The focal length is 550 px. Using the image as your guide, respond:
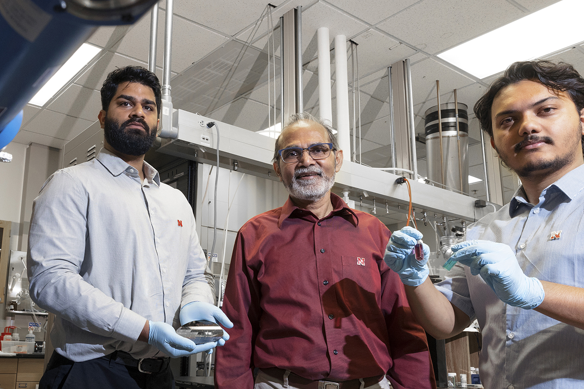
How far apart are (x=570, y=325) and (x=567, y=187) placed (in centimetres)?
31

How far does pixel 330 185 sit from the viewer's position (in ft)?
5.50

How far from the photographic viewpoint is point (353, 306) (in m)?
1.51

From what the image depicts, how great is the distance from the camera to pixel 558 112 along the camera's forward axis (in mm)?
1321

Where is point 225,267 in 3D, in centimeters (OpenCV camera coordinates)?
(-31, 33, 249)

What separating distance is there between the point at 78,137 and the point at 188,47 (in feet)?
4.03

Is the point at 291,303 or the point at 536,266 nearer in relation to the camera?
the point at 536,266

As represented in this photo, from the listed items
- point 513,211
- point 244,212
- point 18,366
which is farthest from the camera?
point 18,366

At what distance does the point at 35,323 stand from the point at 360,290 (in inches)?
148

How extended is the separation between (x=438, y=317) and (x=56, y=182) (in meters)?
0.98

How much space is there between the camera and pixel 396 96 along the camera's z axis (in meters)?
3.88

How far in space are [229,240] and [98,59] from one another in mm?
1764

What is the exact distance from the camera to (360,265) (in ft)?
5.11

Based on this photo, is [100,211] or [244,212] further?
[244,212]

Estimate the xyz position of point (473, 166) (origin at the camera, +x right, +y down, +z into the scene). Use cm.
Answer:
(174, -27, 573)

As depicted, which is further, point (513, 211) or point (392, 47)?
point (392, 47)

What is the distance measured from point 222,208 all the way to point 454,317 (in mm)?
1302

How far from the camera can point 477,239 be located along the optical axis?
1.45 metres

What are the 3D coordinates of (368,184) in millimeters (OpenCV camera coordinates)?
(351, -45, 2737)

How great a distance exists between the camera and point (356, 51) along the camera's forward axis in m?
3.70

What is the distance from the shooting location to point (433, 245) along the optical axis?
146 inches

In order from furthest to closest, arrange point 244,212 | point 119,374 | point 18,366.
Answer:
point 18,366 > point 244,212 > point 119,374

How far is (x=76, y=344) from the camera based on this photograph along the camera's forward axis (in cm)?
116
